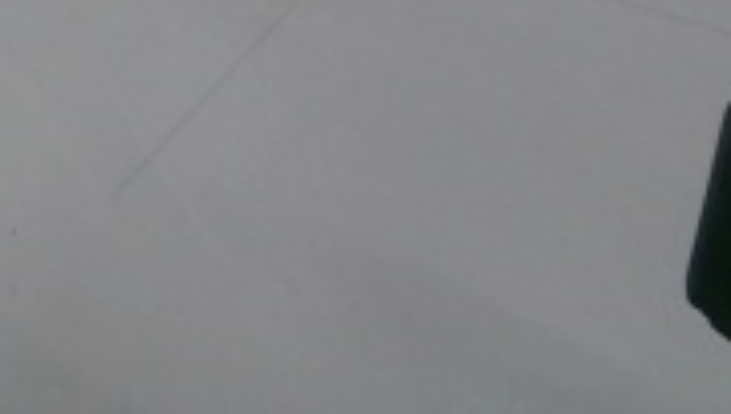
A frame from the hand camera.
Prompt: Checking: how far is the surface at <326, 213> from the surface at <481, 249>? Roughly is fine. Write numbers in words.
Response: Thirty-one millimetres.

Prompt: So how far away from us is the surface at <87, 54> in this picture? Roughly is fine. Write numbers in words.
Response: Two hundred nine millimetres.

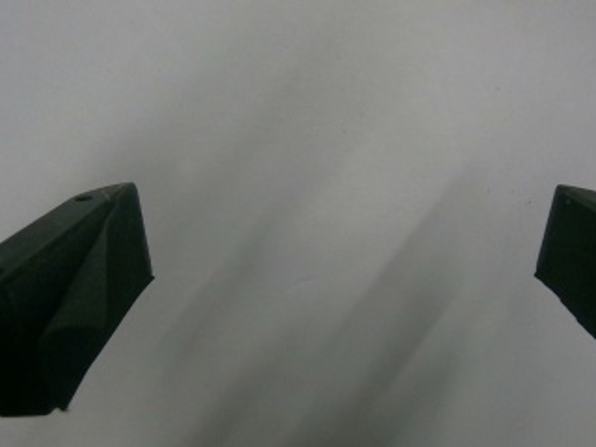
Prompt: Checking: how far is the surface at <2, 373> from the surface at <338, 399>? Roughly is fine. Write numbers in words.
Response: Eighty-nine millimetres.

Prompt: So how far away from us is the surface at <377, 174> in this picture? Roughly is fine. Write numbers in words.
Response: One hundred twenty-seven millimetres.

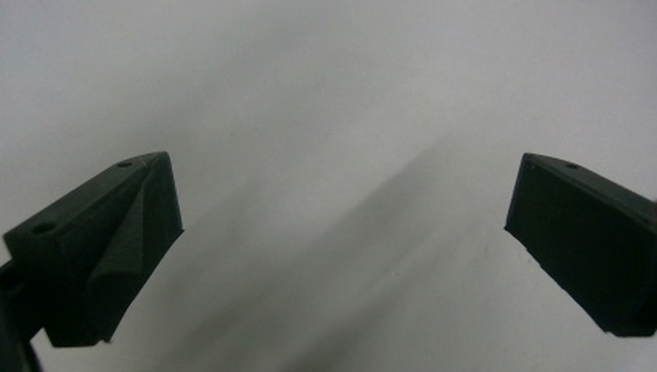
Prompt: Checking: how far is the surface at <470, 33> from the surface at <109, 163>? Roughly is fine. Write numbers in words.
Response: One hundred forty-three millimetres.

Prompt: So how far away from us is the surface at <109, 163> in this picture? Roughly is fine. Write numbers in words.
Response: One hundred thirteen millimetres.

